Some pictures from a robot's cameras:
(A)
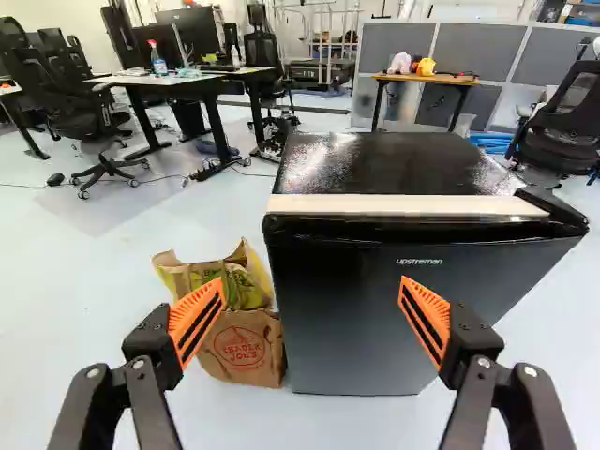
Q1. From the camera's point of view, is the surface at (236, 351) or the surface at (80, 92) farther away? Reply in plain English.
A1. The surface at (80, 92) lies farther out.

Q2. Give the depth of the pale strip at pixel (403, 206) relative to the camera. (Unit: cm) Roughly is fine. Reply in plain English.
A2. The pale strip at pixel (403, 206) sits about 34 cm away.

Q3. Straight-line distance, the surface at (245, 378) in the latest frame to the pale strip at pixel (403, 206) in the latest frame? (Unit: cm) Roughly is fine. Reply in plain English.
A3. Looks like 85 cm.

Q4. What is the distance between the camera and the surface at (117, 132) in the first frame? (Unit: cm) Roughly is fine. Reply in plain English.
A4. Roughly 176 cm.

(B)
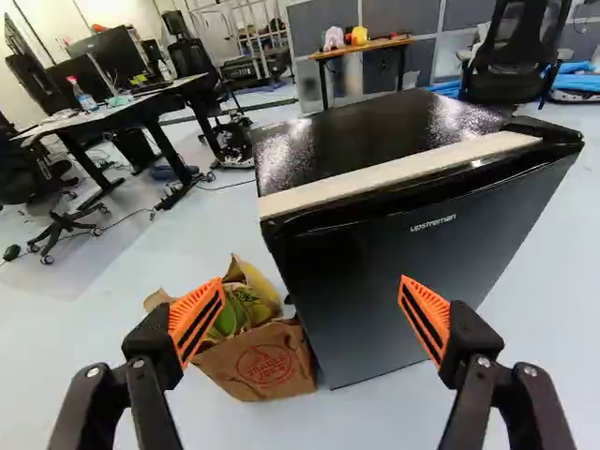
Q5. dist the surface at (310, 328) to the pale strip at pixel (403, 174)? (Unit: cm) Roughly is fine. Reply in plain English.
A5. roughly 33 cm

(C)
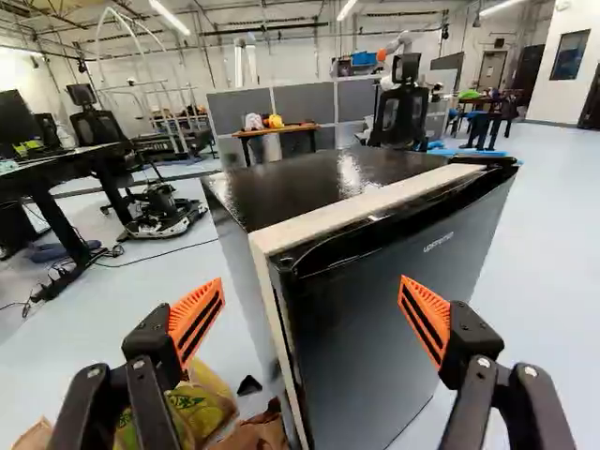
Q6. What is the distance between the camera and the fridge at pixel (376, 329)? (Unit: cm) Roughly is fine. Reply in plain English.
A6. The camera is 31 cm from the fridge at pixel (376, 329).

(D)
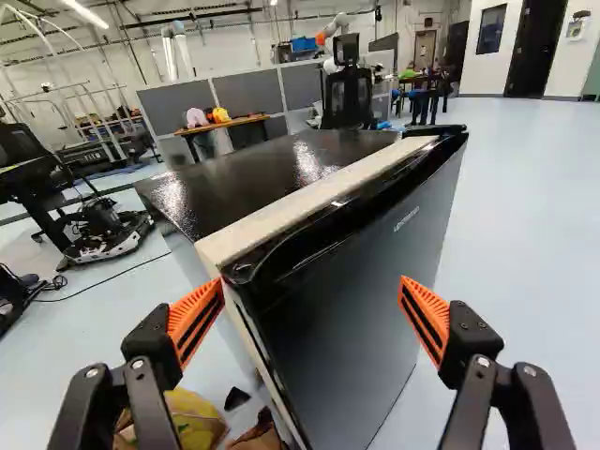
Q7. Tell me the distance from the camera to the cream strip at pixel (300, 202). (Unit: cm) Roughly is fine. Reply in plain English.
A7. I'd say 23 cm.

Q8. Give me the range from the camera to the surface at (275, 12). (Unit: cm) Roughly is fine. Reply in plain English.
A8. 623 cm, roughly.

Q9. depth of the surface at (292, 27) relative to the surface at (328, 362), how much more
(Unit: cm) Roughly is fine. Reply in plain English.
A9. 627 cm behind.

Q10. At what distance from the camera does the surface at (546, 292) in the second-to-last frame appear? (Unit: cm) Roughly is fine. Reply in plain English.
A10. 111 cm.

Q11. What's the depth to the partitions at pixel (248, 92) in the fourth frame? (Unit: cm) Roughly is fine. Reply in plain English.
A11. Roughly 274 cm.

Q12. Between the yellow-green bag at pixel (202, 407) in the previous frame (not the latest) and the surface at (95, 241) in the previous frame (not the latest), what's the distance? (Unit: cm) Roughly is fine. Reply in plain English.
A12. 200 cm or so.

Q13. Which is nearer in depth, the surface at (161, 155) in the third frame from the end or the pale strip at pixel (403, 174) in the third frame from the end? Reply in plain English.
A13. The closer one is the pale strip at pixel (403, 174) in the third frame from the end.

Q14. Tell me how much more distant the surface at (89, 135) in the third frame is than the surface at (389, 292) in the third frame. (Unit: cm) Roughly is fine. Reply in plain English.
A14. 161 cm behind.

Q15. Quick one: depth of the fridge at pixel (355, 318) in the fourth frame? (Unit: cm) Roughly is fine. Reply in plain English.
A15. Estimated at 28 cm.

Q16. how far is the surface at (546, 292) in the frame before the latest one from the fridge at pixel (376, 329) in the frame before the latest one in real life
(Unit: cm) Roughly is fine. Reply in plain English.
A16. 139 cm

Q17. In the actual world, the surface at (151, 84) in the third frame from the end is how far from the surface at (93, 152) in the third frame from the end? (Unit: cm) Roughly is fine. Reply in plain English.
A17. That's roughly 348 cm.

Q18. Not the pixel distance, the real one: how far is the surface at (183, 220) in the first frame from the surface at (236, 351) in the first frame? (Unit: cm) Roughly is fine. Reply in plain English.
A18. Around 122 cm, point to point.

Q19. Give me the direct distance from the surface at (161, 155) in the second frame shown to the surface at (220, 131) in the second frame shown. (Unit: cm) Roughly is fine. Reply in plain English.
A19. Roughly 108 cm in a straight line.

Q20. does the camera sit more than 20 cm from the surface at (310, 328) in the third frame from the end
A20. Yes.

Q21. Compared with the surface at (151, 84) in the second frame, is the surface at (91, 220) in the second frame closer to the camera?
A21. No.

